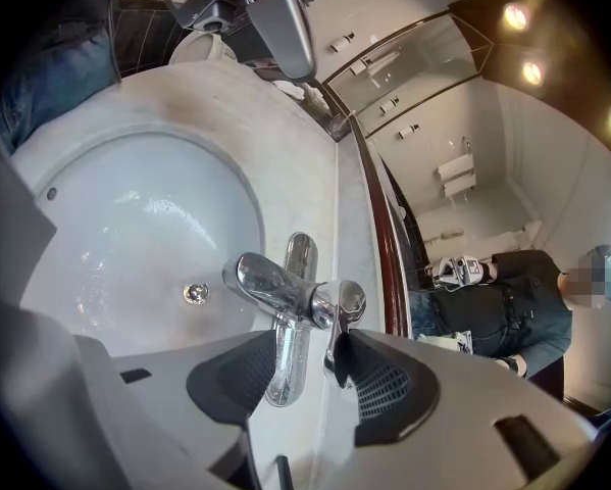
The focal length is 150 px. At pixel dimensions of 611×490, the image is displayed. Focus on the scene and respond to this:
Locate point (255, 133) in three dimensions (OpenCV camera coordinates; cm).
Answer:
(-11.2, -24.9, 29.5)

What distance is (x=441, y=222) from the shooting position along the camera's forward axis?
1.352m

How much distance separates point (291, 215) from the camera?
0.286 m

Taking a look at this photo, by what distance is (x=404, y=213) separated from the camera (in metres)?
1.402

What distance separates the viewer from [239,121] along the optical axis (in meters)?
0.270

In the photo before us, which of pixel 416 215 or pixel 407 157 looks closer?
pixel 407 157

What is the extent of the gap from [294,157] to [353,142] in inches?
13.76

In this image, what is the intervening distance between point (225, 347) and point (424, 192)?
1902 millimetres

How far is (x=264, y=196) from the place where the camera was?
256 millimetres

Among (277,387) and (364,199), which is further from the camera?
(364,199)

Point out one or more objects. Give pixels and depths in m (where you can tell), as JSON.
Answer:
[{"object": "spout", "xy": [266, 283], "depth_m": 0.107}, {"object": "drain", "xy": [195, 291]}]

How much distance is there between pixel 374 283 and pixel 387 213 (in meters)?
0.141

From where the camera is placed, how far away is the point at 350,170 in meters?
0.461

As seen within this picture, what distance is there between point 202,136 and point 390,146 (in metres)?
1.426

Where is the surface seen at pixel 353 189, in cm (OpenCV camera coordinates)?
(13.2, -15.5, 40.4)

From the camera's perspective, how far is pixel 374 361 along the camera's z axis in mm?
66

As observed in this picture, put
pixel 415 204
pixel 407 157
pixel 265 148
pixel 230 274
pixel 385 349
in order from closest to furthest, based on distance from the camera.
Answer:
pixel 385 349
pixel 230 274
pixel 265 148
pixel 407 157
pixel 415 204

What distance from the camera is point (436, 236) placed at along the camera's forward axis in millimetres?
1364
